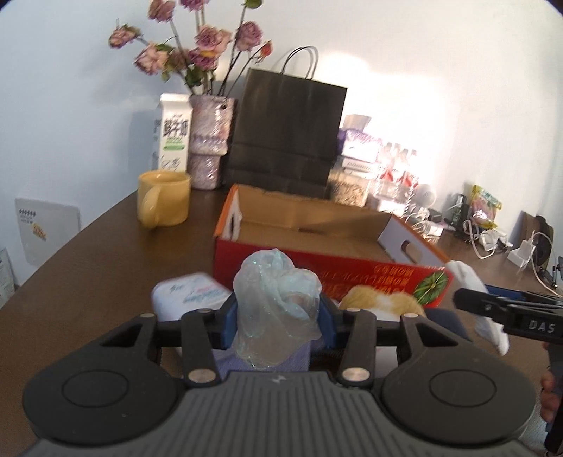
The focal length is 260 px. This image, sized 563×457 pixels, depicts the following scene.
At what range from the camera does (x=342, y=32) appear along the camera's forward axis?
584mm

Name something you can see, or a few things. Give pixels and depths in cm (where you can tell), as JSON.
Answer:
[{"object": "yellow mug", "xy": [163, 198], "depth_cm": 39.6}, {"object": "brown wooden table", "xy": [105, 261], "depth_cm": 29.4}, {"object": "open red cardboard box", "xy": [316, 266]}]

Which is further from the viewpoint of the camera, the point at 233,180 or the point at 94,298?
the point at 233,180

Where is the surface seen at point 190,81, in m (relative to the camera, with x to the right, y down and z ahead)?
(-0.212, -0.367, 0.524)

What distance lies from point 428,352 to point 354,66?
0.794 meters

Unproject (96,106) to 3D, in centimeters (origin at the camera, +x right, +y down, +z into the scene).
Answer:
(-58.4, -40.9, 61.4)

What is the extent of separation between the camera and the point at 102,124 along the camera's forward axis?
641 mm

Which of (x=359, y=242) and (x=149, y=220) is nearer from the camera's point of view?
(x=149, y=220)

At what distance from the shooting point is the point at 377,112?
69.4cm

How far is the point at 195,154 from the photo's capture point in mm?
606

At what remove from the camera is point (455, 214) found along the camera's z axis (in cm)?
81.2

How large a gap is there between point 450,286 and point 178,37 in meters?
0.916

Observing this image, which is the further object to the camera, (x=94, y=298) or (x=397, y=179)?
(x=397, y=179)

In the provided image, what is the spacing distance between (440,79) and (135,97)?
3.203 feet

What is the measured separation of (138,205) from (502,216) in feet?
4.381

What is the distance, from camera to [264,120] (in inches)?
23.42

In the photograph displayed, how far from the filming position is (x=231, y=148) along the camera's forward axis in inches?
24.20

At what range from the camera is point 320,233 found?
1.694ft
